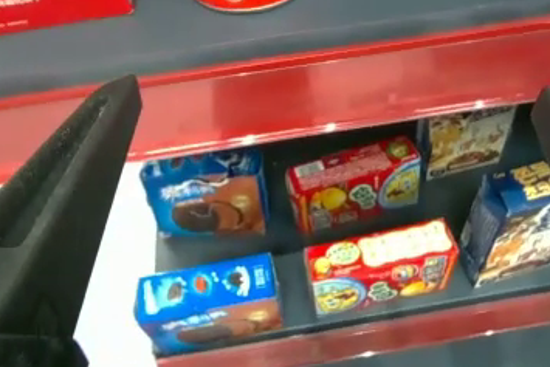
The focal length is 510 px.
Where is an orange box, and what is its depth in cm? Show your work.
Position in the image: (374, 268)
Opposite edges: (310, 282), (458, 250)
Size in pixels = √((458 − 310)² + (282 − 250)²) = 151 px
True size ≈ 15.5 cm
Depth = focal length × true size ÷ size in pixels = 510 × 15.5 ÷ 151 = 52.4 cm
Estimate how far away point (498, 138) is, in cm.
63.9
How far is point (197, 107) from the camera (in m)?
0.237
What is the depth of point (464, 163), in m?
0.660
